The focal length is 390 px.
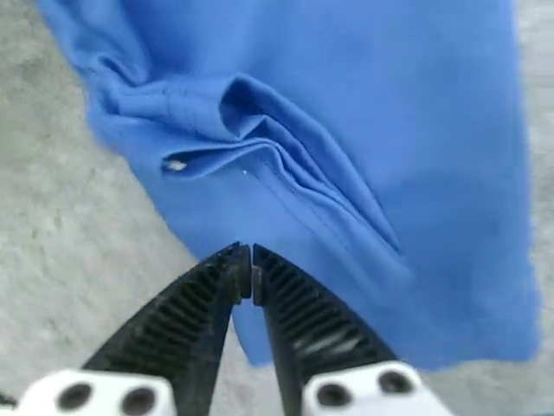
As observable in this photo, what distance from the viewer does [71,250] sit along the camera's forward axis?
174 millimetres

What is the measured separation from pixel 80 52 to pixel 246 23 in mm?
54

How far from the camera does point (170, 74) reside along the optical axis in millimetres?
132

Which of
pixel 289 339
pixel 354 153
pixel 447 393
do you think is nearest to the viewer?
pixel 289 339

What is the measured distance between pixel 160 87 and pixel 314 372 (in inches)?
3.86

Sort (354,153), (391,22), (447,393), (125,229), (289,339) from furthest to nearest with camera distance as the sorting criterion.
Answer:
(447,393), (125,229), (354,153), (391,22), (289,339)

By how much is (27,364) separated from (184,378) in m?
0.178

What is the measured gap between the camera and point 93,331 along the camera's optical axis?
19.6 cm

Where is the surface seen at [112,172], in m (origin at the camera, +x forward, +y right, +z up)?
(0.155, -0.063, 0.012)

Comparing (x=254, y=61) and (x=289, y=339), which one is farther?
(x=254, y=61)

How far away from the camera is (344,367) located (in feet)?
0.270

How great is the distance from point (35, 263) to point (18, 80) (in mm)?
82

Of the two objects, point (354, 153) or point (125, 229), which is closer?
point (354, 153)

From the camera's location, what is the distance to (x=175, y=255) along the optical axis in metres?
0.173

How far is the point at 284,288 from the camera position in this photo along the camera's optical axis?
110 millimetres

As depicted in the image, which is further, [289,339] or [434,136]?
[434,136]

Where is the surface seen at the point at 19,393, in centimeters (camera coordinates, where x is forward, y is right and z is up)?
(22.1, -14.3, -10.6)

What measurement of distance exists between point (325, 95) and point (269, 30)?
0.090 ft

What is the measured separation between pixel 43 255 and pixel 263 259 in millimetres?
110

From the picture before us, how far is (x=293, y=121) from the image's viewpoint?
137 millimetres

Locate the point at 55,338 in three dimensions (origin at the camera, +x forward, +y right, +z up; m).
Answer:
(0.200, -0.109, -0.068)

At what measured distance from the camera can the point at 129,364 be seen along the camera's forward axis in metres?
0.081

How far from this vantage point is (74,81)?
140 mm
